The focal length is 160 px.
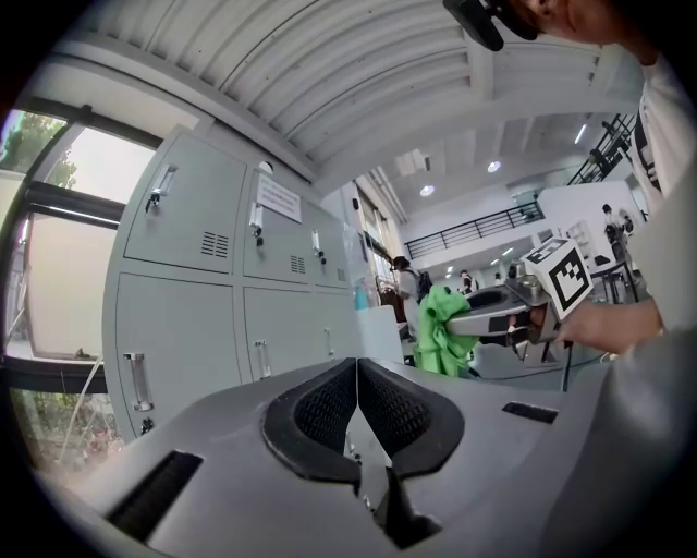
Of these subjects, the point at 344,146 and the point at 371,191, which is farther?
the point at 371,191

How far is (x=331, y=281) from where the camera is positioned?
0.769 m

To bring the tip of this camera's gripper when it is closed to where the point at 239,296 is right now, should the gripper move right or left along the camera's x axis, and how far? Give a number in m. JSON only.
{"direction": "left", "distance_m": 0.304}

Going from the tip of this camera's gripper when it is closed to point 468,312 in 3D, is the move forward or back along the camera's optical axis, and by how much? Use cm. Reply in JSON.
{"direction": "forward", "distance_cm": 7.3}

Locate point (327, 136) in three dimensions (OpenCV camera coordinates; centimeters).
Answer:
(-24.7, -139.6, 131.5)

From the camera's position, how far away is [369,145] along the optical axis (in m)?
1.308

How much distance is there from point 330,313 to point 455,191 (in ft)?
22.018

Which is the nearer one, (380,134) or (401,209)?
(380,134)

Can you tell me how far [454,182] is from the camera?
469.4cm

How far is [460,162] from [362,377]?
20.239ft

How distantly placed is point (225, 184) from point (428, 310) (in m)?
0.624

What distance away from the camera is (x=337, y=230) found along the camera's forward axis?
3.117 feet

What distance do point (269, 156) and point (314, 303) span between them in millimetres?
1439

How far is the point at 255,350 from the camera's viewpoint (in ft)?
1.231

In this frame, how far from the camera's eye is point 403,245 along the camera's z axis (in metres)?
6.086

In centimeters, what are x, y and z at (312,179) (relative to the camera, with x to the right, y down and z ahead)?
(-43.2, -106.4, 158.1)

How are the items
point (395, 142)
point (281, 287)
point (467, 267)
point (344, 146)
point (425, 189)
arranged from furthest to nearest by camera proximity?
point (467, 267), point (425, 189), point (344, 146), point (395, 142), point (281, 287)

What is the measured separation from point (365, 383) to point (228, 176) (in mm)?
645

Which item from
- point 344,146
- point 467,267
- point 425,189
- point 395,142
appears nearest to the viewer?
point 395,142

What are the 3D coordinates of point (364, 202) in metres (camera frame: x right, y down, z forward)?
(0.345, -2.229, 4.534)

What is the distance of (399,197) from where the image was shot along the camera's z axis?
5.355m

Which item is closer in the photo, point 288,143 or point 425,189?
point 288,143

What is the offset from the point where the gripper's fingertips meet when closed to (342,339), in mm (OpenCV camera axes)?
(-53, 223, 609)

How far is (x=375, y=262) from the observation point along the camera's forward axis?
3.518 meters

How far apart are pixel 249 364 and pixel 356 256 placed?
960mm

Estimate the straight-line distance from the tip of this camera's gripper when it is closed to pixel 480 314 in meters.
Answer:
0.156

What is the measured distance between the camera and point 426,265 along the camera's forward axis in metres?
5.770
